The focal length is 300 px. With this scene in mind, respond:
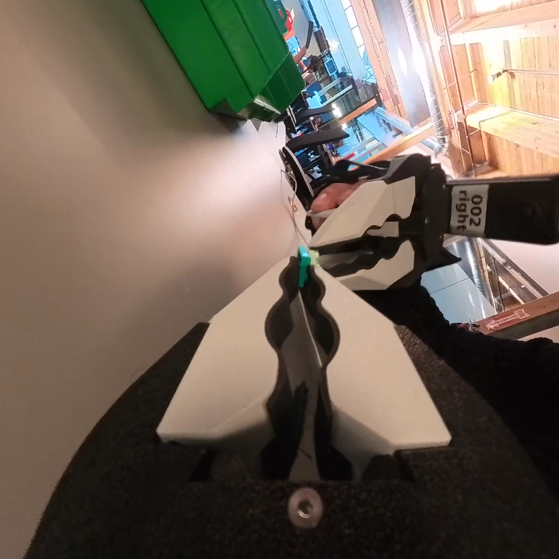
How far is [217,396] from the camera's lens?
0.237ft

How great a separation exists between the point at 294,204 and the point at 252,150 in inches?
5.26

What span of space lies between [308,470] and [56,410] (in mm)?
155

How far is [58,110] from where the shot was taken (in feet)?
0.494

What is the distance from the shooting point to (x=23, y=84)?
0.462ft

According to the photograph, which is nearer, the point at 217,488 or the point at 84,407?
the point at 217,488

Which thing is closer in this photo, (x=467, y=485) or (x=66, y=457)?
(x=467, y=485)

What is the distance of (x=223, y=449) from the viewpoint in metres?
0.062

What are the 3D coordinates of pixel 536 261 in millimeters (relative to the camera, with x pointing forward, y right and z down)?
(3756, 3407, -233)

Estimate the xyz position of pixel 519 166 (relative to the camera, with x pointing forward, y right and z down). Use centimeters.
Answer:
(464.8, 384.7, -178.7)

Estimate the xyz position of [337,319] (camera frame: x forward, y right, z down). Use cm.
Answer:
(9.6, 1.9, 1.3)

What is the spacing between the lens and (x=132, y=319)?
130 millimetres

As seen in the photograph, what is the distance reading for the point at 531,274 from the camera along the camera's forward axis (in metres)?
3.644

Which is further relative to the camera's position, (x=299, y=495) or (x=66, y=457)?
(x=66, y=457)

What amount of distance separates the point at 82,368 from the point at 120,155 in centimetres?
12.1

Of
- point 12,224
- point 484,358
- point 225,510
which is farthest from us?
point 484,358

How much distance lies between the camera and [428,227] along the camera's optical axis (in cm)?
22.3

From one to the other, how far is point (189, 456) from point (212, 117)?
14.32 inches

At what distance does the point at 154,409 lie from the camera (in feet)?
0.230

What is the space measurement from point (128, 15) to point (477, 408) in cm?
36.3

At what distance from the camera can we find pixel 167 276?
0.162 m

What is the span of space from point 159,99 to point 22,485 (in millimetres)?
259

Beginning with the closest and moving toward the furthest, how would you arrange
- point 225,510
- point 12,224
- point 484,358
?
point 225,510, point 12,224, point 484,358
